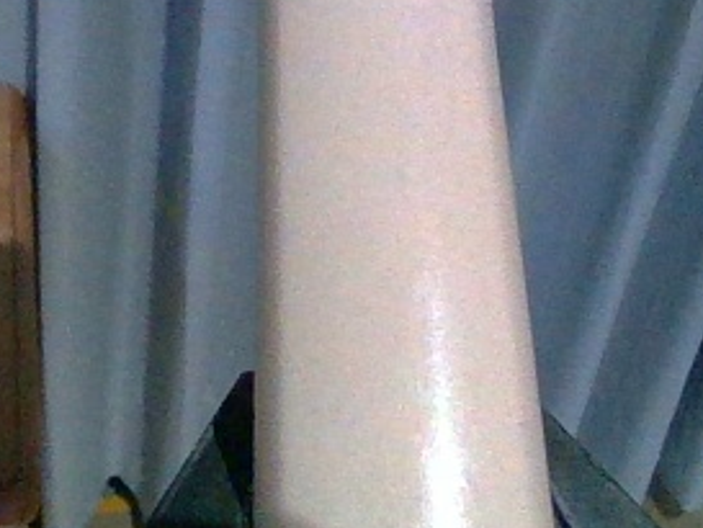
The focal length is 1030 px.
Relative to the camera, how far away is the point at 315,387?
0.078 meters

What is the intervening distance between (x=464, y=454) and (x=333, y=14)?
38mm

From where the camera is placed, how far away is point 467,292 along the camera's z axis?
81 millimetres

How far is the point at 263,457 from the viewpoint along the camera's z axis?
80 mm

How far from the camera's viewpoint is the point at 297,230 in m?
0.083

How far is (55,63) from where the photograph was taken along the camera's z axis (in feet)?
2.456

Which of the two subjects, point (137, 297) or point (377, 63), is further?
point (137, 297)

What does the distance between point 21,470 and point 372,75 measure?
1.439 ft

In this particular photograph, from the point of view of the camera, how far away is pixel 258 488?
8.1 centimetres

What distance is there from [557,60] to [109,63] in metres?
0.367

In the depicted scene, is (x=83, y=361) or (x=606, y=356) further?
(x=606, y=356)

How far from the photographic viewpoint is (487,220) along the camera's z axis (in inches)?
3.31

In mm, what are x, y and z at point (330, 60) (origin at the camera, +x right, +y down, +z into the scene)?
(-2, -17, 86)

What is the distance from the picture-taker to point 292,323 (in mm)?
80

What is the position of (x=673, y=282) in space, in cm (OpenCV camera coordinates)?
(32.6, 1.6, 106.9)
